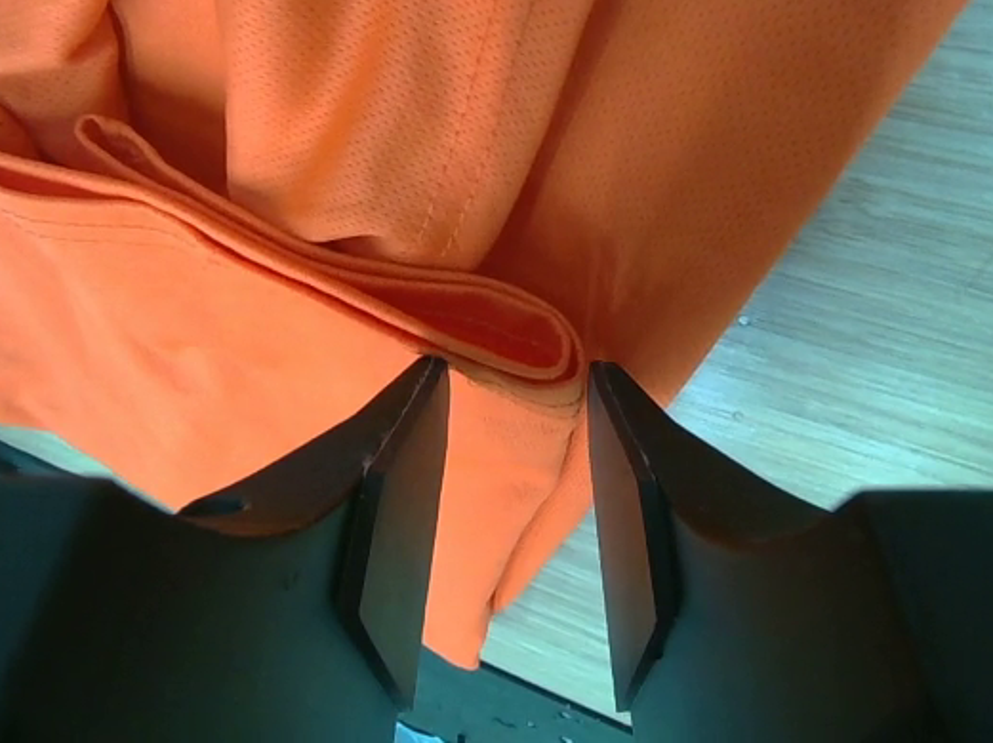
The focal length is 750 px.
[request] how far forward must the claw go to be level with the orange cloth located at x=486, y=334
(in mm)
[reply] 6 mm
